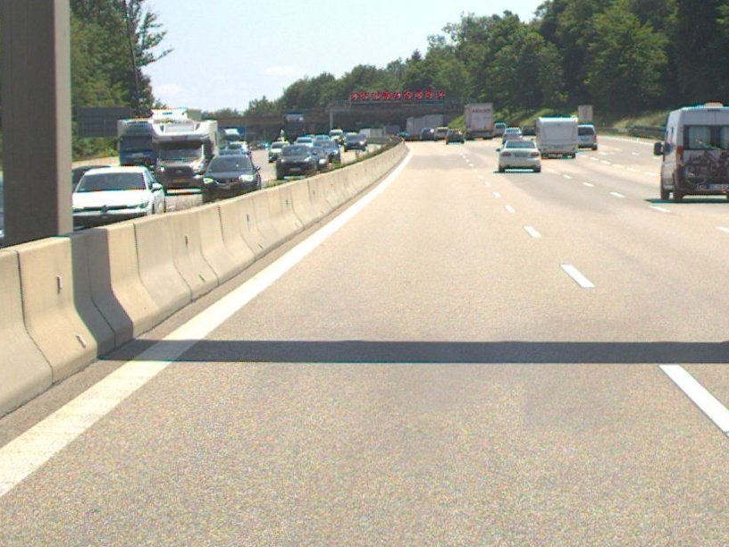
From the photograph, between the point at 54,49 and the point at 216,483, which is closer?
the point at 216,483

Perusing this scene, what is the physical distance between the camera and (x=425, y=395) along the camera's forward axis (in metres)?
18.4

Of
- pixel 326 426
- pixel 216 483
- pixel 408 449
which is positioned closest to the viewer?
pixel 216 483

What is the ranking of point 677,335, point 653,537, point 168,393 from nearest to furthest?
point 653,537 → point 168,393 → point 677,335

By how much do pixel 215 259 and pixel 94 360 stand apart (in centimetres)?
1095

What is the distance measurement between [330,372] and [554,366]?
1547mm

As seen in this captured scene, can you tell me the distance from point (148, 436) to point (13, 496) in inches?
106

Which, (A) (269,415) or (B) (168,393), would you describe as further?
(B) (168,393)

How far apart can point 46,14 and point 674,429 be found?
9.97m

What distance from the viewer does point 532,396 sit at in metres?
18.4

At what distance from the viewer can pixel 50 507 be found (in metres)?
12.8

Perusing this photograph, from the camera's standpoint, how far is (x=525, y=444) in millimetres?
15402

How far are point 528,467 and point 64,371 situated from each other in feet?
16.2

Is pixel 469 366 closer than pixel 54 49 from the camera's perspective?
Yes

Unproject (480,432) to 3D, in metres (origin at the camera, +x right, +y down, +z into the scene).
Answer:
(0.61, 0.82, 15.98)

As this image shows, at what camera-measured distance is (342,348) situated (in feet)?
73.1

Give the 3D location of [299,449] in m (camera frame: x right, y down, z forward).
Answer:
(-0.32, 0.86, 15.20)

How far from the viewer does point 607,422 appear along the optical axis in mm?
16554

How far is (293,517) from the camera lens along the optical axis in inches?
497

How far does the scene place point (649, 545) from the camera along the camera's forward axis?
11.6 meters

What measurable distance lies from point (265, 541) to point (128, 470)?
248 cm

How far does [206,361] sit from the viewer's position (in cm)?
2105

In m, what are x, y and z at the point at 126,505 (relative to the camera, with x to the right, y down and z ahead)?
(-0.99, 0.95, 12.80)
